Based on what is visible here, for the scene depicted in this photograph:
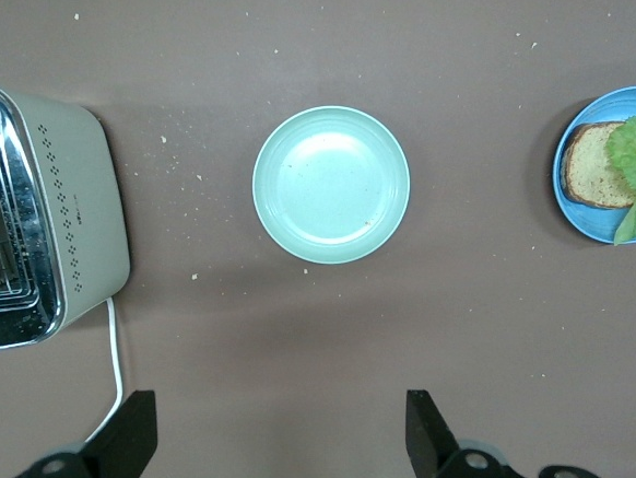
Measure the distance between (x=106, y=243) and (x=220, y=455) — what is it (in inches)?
14.09

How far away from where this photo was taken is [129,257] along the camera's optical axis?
1.841ft

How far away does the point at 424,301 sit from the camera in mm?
589

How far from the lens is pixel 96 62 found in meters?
0.520

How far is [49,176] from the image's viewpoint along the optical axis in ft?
1.280

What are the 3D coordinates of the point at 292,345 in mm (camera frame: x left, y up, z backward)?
(36, -149, -594)

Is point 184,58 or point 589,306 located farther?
point 589,306

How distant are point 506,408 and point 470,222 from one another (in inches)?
11.17

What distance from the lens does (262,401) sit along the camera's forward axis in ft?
1.994

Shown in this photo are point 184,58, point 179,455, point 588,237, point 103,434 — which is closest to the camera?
point 103,434

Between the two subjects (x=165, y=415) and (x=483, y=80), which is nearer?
(x=483, y=80)

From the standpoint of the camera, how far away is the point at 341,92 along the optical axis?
21.13 inches

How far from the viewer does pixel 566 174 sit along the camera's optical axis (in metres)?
0.546

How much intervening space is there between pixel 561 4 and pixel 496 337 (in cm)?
43.9

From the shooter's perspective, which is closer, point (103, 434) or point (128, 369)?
point (103, 434)

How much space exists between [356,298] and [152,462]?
1.285 feet

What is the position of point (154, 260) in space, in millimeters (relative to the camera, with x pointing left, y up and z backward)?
(221, -30, -567)

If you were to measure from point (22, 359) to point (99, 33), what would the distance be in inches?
17.91

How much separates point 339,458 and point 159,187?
0.468 m

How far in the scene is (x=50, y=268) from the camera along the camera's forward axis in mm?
386

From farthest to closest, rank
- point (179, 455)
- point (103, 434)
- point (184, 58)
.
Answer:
point (179, 455), point (184, 58), point (103, 434)

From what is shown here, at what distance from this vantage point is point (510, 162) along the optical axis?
560mm

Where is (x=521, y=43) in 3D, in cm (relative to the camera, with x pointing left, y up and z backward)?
(-25.6, 24.6, -53.4)
